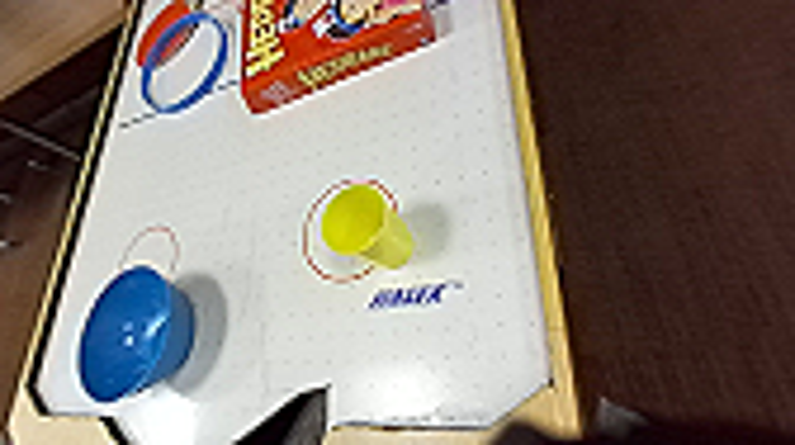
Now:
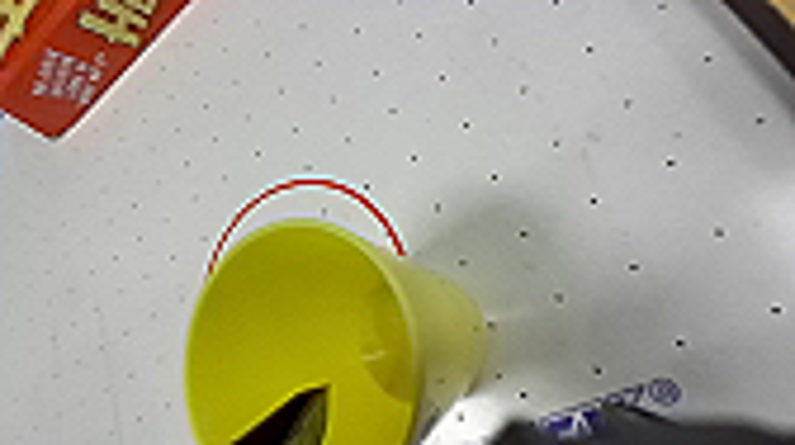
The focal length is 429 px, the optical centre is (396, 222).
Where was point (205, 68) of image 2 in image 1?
[344, 114]
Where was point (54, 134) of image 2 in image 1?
[256, 113]
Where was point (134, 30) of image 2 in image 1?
[318, 84]
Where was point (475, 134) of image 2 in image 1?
[439, 188]
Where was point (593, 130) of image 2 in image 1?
[475, 201]
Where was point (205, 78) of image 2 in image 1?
[343, 119]
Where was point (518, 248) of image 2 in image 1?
[436, 232]
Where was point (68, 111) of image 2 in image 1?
[269, 106]
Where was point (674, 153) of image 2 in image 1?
[493, 217]
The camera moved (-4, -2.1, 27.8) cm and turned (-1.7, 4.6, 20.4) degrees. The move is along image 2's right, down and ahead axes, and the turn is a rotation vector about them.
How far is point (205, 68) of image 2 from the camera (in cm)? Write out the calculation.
Same point in image 1: (344, 114)
Lens distortion: small
With the camera's turn undone = (344, 114) rotated by (1.7, -4.6, -20.4) degrees = (271, 130)
Disparity in x = 271 - 205 = 66 px
Pixels from centre = 271 - 396 = -125 px
Depth = (focal length · move right - pixels from centre · move ahead) / disparity = (429 · (-4) - (-125) · 27.8) / 66 = (-1716 - (-3475)) / 66 = 1759 / 66 = 26.7 cm
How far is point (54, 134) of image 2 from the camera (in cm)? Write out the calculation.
Same point in image 1: (256, 113)
Lens distortion: small
With the camera's turn undone = (256, 113) rotated by (1.7, -4.6, -20.4) degrees = (183, 160)
Disparity in x = 183 - 54 = 129 px
Pixels from centre = 183 - 396 = -213 px
Depth = (focal length · move right - pixels from centre · move ahead) / disparity = (429 · (-4) - (-213) · 27.8) / 129 = (-1716 - (-5921.4)) / 129 = 4205.4 / 129 = 32.6 cm
